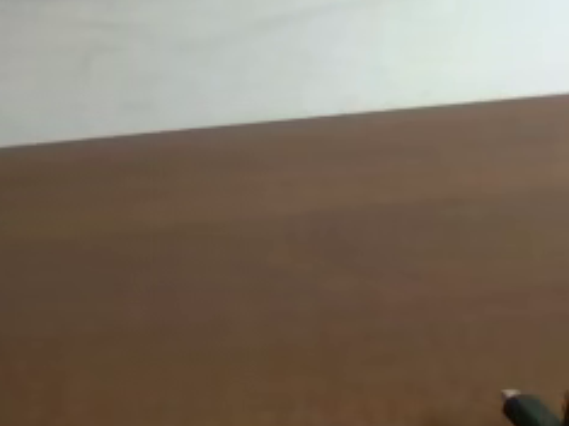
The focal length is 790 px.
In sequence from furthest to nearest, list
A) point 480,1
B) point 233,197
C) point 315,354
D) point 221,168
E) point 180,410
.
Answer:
point 480,1
point 221,168
point 233,197
point 315,354
point 180,410

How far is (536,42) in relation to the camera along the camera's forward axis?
636mm

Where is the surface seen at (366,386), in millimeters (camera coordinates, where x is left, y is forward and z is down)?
(-37, 361, 79)

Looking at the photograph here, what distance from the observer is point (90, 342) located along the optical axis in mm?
401

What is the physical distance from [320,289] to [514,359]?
11.0 centimetres

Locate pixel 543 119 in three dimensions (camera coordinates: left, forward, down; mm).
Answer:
(-198, 608, -72)

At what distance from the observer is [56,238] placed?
49.6 centimetres

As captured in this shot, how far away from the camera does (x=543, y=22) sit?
2.062ft

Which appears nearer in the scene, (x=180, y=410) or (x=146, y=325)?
(x=180, y=410)

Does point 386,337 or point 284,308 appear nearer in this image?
point 386,337

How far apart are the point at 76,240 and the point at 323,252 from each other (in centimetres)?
15.6

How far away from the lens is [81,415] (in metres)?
0.355

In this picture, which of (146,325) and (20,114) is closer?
(146,325)

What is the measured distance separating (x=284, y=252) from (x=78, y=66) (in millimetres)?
256

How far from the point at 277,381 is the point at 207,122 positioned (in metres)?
0.320

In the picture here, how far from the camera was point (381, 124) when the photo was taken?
2.029ft

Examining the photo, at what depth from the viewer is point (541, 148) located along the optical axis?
56.6 cm

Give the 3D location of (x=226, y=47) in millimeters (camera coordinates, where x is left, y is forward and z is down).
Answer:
(46, 613, -129)

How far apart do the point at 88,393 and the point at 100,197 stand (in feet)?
0.657

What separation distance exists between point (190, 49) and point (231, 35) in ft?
0.112

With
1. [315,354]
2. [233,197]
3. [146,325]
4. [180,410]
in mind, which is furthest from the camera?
[233,197]

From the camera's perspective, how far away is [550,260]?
17.37 inches

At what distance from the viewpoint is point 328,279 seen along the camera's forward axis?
0.437 metres
